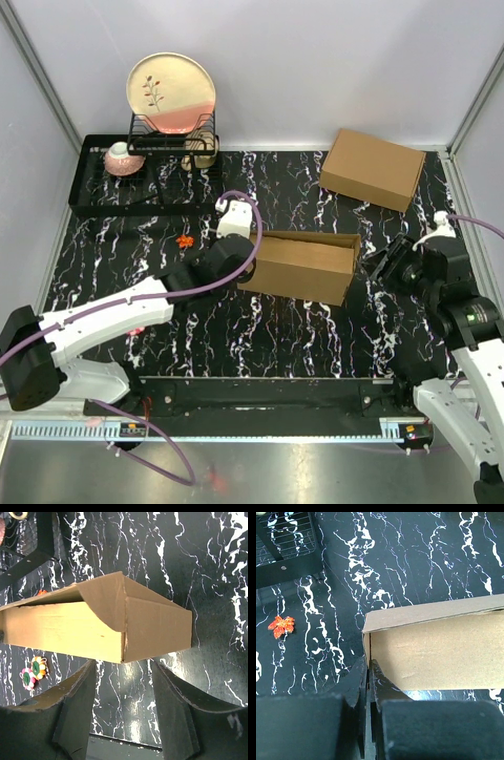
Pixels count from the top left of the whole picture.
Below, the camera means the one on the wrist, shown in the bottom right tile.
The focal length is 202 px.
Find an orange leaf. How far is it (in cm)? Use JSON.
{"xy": [282, 626], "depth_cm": 35.4}
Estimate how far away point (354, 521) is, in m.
0.412
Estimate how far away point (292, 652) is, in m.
0.348
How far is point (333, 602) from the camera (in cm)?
36.7
